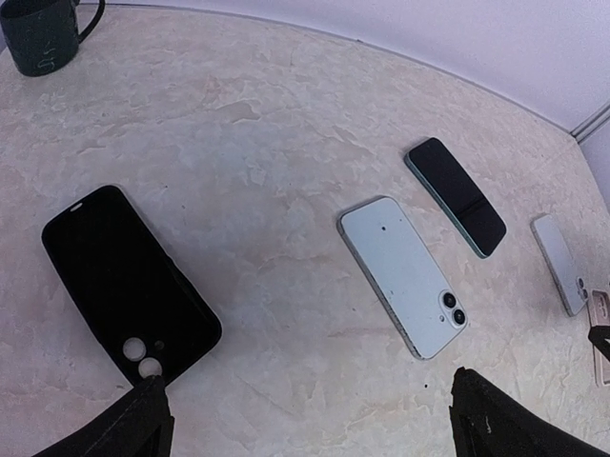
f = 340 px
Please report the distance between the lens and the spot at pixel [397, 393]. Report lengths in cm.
~24.2 cm
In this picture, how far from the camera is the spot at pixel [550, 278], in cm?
~36.2 cm
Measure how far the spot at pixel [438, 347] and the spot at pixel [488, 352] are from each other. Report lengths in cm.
~7.2 cm
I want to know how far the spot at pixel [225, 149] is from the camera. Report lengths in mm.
~293 mm
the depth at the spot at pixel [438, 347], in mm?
~262 mm
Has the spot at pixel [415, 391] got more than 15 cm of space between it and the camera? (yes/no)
yes
